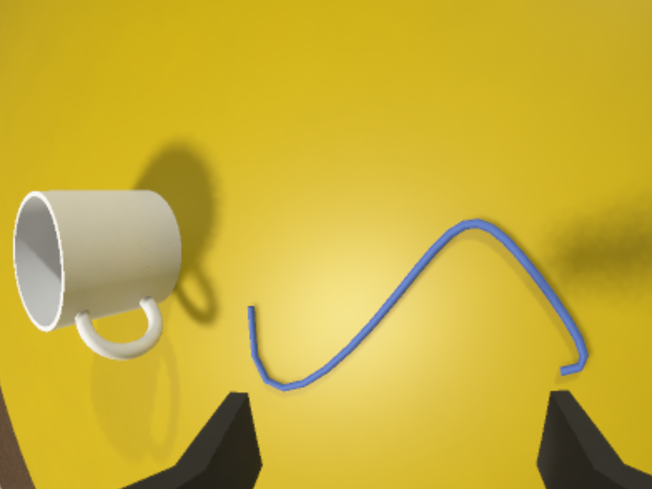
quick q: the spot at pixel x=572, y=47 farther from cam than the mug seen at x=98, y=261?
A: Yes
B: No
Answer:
B
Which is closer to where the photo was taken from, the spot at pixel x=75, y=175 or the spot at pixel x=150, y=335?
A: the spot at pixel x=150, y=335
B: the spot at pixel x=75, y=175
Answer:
A
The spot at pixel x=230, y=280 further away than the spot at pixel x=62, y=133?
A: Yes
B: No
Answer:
B
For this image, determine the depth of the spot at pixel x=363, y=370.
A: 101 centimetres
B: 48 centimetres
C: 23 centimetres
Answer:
C
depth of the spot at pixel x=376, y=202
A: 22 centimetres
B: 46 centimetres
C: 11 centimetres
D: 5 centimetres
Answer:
A
